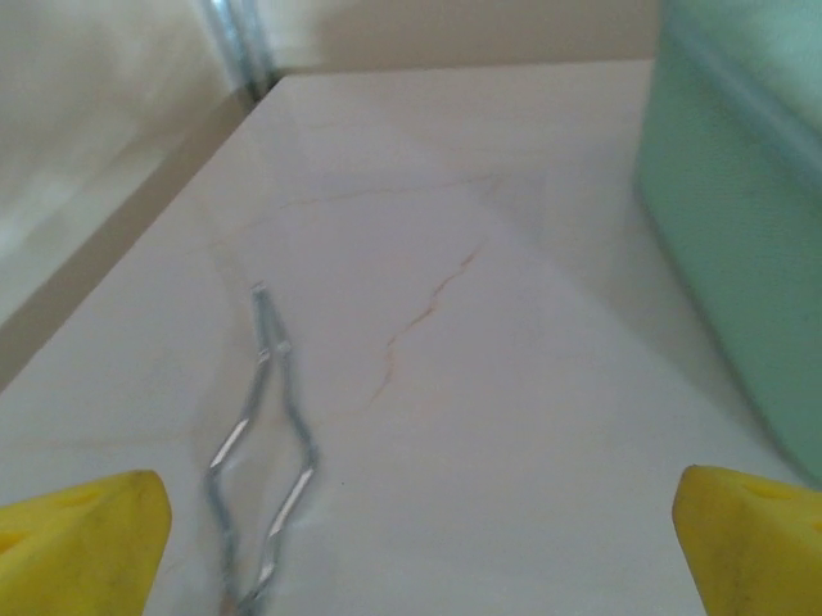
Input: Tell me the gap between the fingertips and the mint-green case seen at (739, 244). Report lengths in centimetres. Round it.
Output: about 14cm
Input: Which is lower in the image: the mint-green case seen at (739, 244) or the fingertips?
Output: the fingertips
